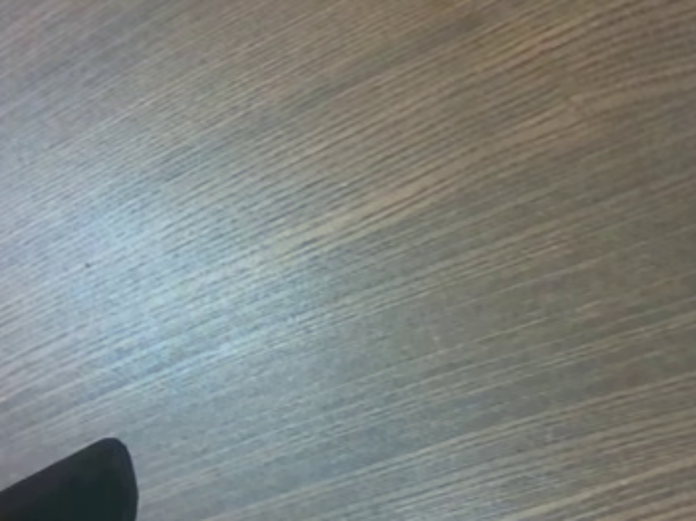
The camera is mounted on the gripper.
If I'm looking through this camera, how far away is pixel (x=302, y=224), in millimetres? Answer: 249
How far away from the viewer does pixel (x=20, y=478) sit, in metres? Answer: 0.312
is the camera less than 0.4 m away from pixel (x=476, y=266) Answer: Yes
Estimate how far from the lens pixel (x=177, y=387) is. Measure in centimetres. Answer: 27.8
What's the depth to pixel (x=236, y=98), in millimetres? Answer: 253
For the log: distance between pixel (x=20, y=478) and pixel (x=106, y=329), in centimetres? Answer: 8.5
